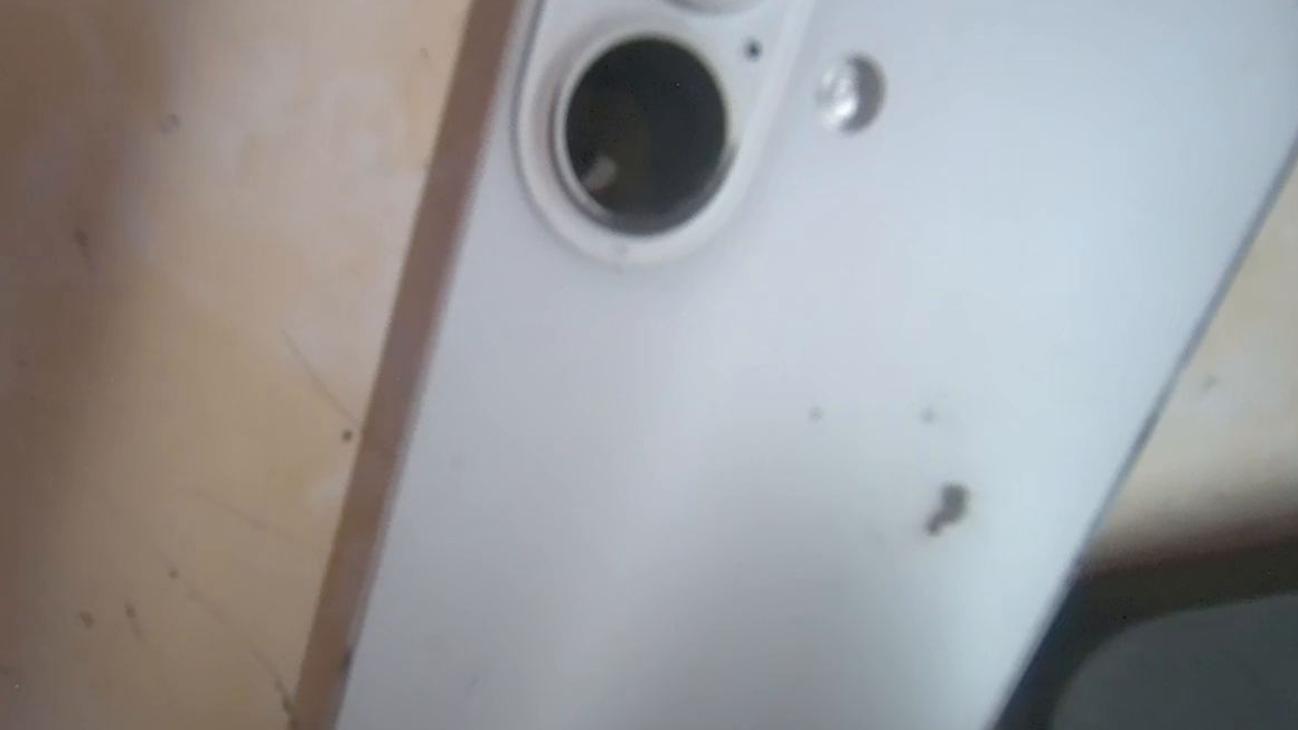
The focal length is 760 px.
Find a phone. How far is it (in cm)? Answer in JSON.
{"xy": [893, 114], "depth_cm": 6.9}
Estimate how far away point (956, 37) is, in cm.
6.7
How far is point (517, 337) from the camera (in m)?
0.074
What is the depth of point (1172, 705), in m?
0.087
